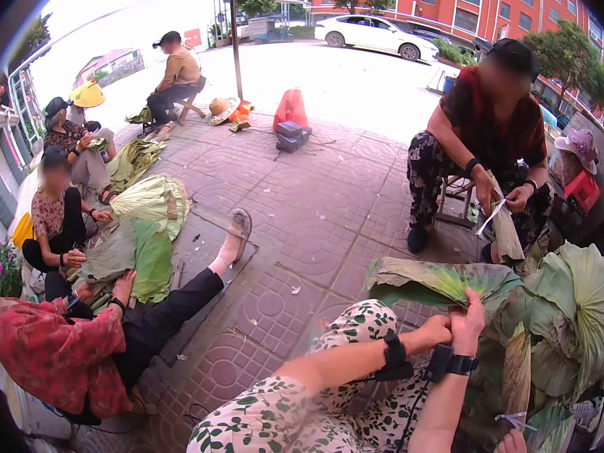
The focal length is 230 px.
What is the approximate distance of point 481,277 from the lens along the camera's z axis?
40.9 cm

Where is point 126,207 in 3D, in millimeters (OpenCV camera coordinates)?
(-891, -107, 930)

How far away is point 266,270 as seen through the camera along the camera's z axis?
3.043 feet

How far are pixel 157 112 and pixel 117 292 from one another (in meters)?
2.134

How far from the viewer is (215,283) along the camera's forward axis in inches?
31.48

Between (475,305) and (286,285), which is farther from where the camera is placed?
(286,285)

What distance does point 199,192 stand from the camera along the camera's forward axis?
1.269 meters

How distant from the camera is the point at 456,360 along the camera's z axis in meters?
0.291

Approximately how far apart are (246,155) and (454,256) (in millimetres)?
1405

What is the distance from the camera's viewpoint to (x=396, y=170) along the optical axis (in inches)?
55.95

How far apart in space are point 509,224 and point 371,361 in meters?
0.628

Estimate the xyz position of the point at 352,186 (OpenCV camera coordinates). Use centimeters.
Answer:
(28.2, -22.7, 128.2)

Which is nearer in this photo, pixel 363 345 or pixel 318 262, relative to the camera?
pixel 363 345

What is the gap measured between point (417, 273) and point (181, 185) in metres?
1.329

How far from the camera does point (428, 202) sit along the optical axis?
2.911 ft

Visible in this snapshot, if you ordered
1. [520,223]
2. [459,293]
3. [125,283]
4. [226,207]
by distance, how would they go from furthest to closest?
[226,207] → [520,223] → [125,283] → [459,293]

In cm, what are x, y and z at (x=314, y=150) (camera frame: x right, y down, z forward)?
(8.1, -52.4, 154.1)

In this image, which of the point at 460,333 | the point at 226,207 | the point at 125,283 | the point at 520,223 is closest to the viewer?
the point at 460,333

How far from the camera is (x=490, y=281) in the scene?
0.397 m

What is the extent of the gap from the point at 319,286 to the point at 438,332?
575 mm

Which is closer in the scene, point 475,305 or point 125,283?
point 475,305

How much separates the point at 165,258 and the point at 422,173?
982 millimetres

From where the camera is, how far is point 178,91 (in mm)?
1857
